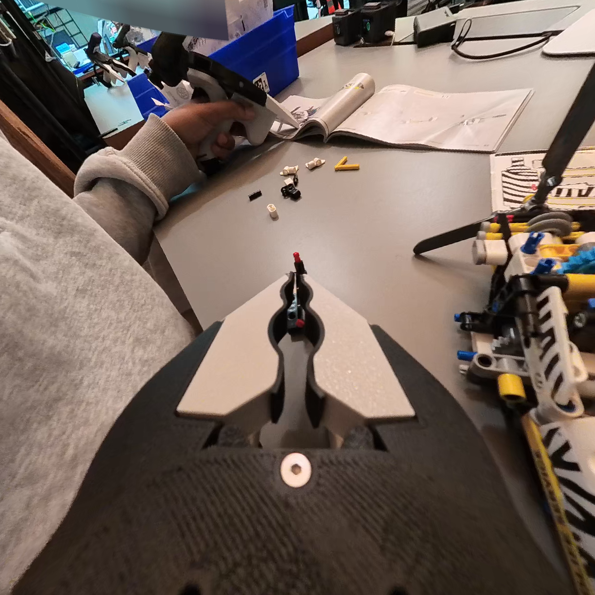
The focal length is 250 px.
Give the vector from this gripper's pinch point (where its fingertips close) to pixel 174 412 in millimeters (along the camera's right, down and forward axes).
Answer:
(-31, 44, -89)

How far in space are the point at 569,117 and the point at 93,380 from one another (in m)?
0.263

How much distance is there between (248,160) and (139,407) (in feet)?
1.261

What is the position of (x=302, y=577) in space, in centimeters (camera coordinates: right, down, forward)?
(0.1, 4.2, 3.8)

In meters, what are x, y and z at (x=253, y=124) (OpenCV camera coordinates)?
(-0.062, -0.243, 0.350)

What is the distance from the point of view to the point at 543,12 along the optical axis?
0.396 meters

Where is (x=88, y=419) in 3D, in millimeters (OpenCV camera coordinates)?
(-102, 60, 122)

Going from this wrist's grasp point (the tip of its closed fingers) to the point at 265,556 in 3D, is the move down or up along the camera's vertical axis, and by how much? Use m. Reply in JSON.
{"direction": "down", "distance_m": 0.056}

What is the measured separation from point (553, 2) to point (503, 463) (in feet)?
2.321

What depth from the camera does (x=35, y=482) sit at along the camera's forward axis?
0.099 meters

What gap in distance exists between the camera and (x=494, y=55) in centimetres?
34.2

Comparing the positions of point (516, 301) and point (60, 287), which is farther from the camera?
point (60, 287)

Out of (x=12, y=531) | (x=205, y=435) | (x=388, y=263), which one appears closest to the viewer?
(x=205, y=435)

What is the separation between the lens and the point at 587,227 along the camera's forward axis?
120mm

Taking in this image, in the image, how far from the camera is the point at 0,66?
511 mm

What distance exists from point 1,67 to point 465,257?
0.915 metres

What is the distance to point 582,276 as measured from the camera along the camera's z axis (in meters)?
0.087

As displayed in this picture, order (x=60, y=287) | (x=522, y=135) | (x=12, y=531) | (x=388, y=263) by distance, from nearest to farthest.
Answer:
(x=12, y=531)
(x=60, y=287)
(x=388, y=263)
(x=522, y=135)

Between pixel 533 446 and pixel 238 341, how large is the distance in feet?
0.369

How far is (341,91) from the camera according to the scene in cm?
34.1

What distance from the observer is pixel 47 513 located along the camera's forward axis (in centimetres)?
9.8

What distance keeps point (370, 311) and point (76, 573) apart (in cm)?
15.9

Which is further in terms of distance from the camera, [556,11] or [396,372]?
[556,11]

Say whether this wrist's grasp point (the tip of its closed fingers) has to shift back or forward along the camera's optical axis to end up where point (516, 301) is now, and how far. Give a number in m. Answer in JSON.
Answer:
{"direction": "back", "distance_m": 0.058}

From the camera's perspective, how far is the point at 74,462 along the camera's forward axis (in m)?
0.111

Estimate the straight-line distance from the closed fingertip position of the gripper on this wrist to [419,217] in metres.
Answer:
0.128

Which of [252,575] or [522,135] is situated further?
[522,135]
